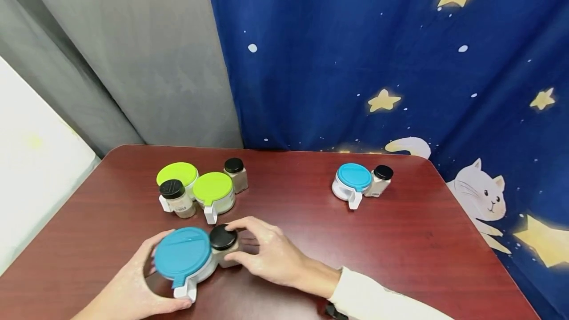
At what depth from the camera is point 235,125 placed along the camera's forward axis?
0.58 metres

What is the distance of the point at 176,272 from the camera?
309 millimetres

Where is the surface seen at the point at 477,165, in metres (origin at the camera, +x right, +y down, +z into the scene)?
(0.460, 0.015, 0.514)

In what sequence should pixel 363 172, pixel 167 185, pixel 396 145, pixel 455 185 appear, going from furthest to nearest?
pixel 396 145 > pixel 455 185 > pixel 363 172 > pixel 167 185

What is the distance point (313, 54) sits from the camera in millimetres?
433

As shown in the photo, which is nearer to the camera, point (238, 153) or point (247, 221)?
point (247, 221)

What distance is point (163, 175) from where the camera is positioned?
1.538 ft

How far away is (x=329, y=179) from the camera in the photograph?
598 millimetres

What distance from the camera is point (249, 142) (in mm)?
636

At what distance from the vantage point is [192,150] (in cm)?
65.8

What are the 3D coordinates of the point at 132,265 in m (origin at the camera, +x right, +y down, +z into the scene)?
(-0.223, 0.167, 0.298)

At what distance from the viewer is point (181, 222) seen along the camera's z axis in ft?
1.57

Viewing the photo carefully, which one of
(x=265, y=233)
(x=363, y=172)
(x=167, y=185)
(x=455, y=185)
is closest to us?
(x=265, y=233)

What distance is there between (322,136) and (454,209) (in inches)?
16.18

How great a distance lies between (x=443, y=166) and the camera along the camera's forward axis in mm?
675

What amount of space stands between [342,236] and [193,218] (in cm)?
34.7

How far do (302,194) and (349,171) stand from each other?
140 mm

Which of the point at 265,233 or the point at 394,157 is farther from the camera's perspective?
the point at 394,157

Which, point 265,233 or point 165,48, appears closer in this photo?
point 265,233

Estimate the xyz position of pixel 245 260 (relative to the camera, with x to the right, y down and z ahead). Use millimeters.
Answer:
(-66, 169, 317)

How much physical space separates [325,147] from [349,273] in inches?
16.80

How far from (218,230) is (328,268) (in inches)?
7.29

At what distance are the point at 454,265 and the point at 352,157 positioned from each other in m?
0.37
